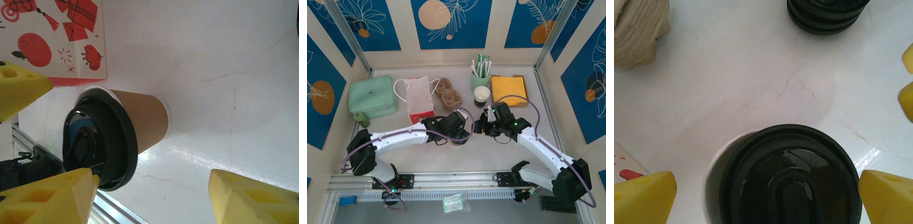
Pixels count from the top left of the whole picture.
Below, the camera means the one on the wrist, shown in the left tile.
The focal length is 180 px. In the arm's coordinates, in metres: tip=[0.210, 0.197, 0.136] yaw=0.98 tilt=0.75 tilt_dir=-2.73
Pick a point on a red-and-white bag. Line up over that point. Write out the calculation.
Red-and-white bag: pixel (51, 42)
Going straight down, the gripper lands at: (225, 136)
Offset right in the image ≈ -0.190 m
Offset up in the image ≈ 0.109 m
Image right, in the arm's axes = (cos(yaw), sin(yaw)) = (cos(0.98), sin(0.98)) = (0.557, 0.830)
Image up, in the arm's axes = (-sin(yaw), cos(yaw)) = (-0.830, 0.557)
Move = offset right · image right + offset up · image up = -0.190 · (0.557, 0.830) + 0.109 · (-0.830, 0.557) = (-0.196, -0.097) m
Target = tip + move = (0.210, 0.197) + (-0.196, -0.097) = (0.014, 0.100) m
Distance to move = √((-0.196)² + (-0.097)²) = 0.219 m
Lined up to begin with (within 0.02 m)? 0.219 ≥ 0.02, so no
